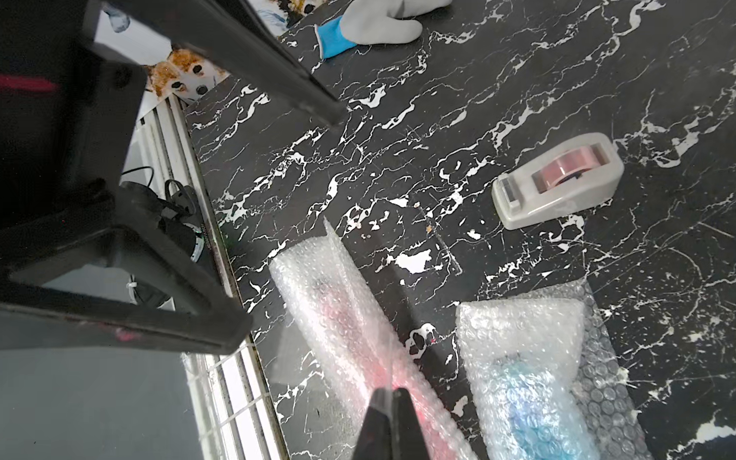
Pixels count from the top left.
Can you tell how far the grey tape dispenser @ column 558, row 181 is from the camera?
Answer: 31.6 centimetres
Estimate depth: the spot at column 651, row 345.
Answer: 29.3 centimetres
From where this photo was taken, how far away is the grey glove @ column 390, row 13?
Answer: 50.3 centimetres
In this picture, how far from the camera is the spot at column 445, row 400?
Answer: 34.5 centimetres
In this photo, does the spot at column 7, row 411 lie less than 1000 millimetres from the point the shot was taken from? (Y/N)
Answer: Y
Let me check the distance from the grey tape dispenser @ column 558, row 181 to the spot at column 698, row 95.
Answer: 19.7 centimetres
